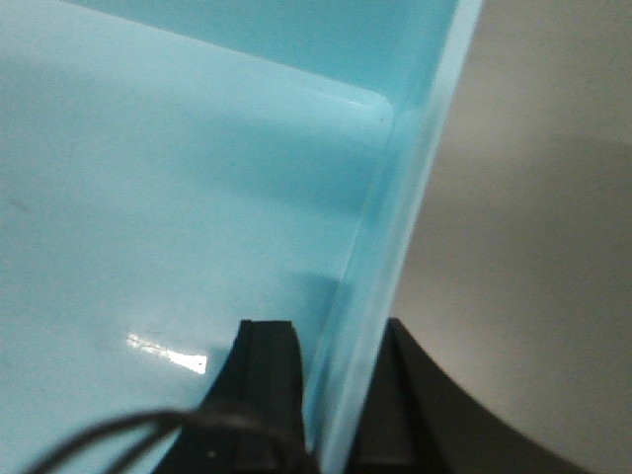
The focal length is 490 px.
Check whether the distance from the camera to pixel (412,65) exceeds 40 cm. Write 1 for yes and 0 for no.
0
